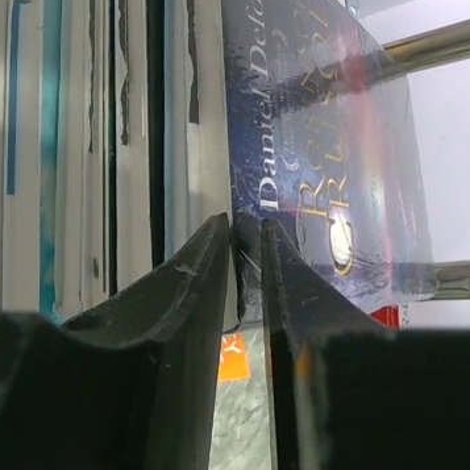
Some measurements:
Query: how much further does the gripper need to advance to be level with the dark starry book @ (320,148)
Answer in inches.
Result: Approximately 2.2 inches.
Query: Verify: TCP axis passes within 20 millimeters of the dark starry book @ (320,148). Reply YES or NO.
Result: NO
